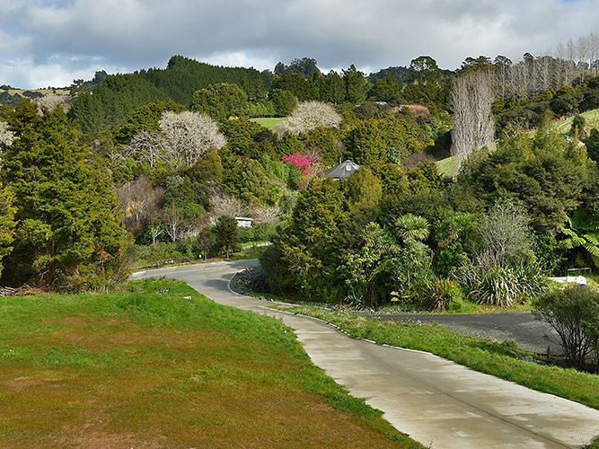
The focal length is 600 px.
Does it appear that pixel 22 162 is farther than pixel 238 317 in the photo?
Yes

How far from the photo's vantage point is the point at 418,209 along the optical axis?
3526cm

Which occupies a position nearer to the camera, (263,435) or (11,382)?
(263,435)

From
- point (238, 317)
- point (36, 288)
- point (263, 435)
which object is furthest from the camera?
point (36, 288)

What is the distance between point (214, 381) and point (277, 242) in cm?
2691

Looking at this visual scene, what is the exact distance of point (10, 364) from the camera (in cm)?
1557

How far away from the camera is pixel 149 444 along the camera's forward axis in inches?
355

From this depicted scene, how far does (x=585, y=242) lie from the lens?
35.7 meters

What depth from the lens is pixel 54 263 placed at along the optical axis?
3467 cm

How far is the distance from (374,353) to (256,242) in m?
44.2

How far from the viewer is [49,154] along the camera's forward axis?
32.7 m

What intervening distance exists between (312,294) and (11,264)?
60.4ft

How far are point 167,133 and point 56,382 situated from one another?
6370 cm

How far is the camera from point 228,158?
71924mm

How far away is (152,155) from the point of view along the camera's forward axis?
7324 centimetres

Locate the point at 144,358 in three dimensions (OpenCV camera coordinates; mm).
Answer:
(-4333, 3707, 16617)

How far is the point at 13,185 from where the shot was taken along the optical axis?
3143cm

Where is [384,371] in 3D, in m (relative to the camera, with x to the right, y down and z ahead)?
(2.14, 3.71, 15.55)

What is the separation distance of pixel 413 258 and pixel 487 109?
41174 mm

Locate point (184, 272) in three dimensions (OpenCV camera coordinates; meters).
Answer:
(-9.78, 4.02, 50.37)

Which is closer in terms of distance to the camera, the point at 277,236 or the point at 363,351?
the point at 363,351

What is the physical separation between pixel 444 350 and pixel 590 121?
56789mm

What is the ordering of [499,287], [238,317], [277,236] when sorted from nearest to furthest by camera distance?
[238,317] < [499,287] < [277,236]
